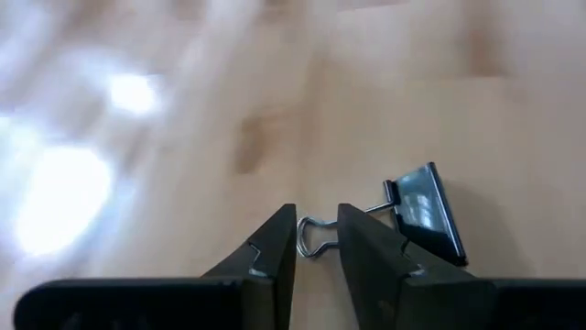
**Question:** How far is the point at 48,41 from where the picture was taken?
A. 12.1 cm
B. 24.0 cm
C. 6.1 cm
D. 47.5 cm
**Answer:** B. 24.0 cm

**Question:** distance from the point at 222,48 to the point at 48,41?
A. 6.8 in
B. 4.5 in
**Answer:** A. 6.8 in

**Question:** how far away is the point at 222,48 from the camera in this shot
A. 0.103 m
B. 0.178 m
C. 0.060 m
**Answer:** B. 0.178 m

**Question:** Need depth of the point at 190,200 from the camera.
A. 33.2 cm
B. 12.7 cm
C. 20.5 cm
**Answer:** B. 12.7 cm

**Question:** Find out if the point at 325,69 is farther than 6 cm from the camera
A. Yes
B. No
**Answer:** A. Yes

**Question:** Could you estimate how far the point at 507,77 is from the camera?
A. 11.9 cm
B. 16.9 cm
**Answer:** A. 11.9 cm

